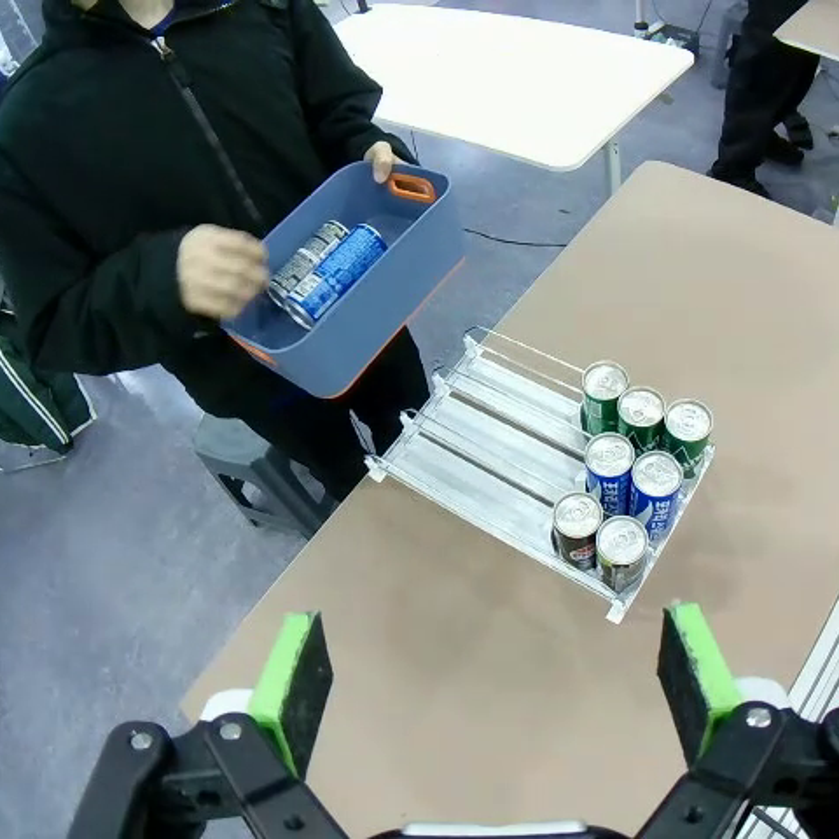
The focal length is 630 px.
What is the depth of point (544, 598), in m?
0.715
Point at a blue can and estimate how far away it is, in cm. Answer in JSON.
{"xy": [658, 476], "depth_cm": 61.8}
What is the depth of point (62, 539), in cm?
190.8
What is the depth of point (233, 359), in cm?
83.4
